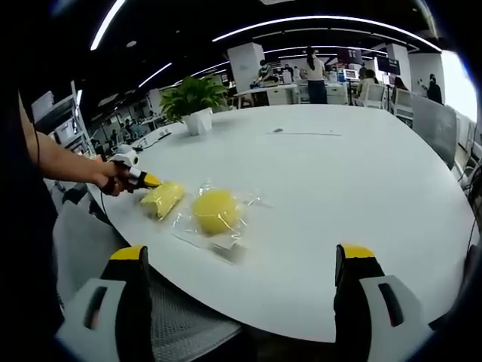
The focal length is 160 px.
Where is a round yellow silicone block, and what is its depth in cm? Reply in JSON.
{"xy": [215, 210], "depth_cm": 25.4}
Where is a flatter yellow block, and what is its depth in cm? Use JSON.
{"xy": [166, 195], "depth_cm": 33.7}
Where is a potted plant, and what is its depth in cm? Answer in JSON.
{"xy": [188, 103], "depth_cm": 70.7}
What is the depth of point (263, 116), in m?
0.85
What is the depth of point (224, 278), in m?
0.19
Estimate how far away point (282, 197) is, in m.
0.30
